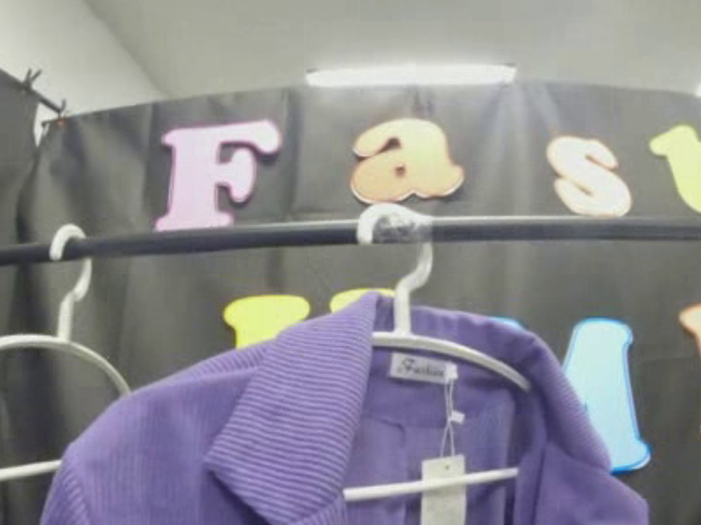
Find the depth of point (166, 153). Roughly is fine. Reply in plain English.
Answer: Along the camera's viewing axis, point (166, 153) is 48 in out.
What's the depth of point (643, 320) in this frame? Roughly is fine. Reply in plain English.
Answer: Point (643, 320) sits 37 in from the camera.
Looking at this photo, what's the depth of point (427, 183)? Roughly is fine. Reply in plain English.
Answer: Measured from the camera, point (427, 183) is 44 in away.
what's the real distance point (427, 183) to point (643, 320)
Roughly is fine. Reply in plain English.
Answer: Point (427, 183) and point (643, 320) are 20 in apart.
Can you see whether point (292, 95) or point (424, 204) is farther from the camera? Reply in plain English.
Answer: In terms of distance to the camera, between point (292, 95) and point (424, 204) the larger belongs to point (292, 95).
Identify whichever of point (527, 237) and point (44, 445) lies farther from the camera. Reply in plain English.
Answer: When point (527, 237) and point (44, 445) are compared by camera distance, the farther is point (44, 445).
